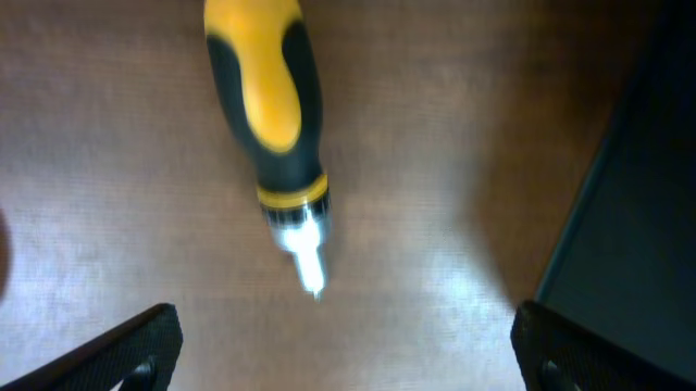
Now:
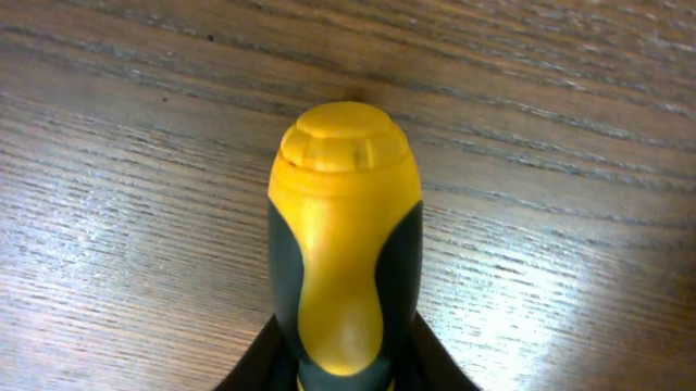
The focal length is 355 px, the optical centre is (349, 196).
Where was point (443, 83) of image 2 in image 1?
out of view
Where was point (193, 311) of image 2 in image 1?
[170, 178]
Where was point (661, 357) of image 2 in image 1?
[517, 147]
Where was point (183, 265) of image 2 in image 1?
[154, 139]
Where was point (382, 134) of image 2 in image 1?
out of view
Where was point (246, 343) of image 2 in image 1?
[216, 199]
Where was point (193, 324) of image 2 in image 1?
[172, 190]
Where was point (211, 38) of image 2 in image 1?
out of view
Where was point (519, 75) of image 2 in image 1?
out of view
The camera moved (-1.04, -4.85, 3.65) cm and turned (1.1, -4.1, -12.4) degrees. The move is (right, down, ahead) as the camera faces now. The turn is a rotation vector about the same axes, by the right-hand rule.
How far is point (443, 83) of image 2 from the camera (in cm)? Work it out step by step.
In image 1: out of view, so can't triangulate
Depth ≈ 7.4 cm
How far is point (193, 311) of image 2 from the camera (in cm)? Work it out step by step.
In image 1: (170, 178)
Lens distortion: small
Corrected for the turn = (170, 178) rotated by (-1.1, 4.1, 12.4) degrees = (208, 151)
Shift in y = 151 − 311 = -160 px
Pixels from centre = 151 − 196 = -45 px
Depth = (focal length × move down − pixels from centre × move ahead) / shift = (355 × (-4.85) − (-45) × 3.65) / (-160) = (-1721.75 − (-164.25)) / (-160) = -1557.5 / (-160) = 9.7 cm
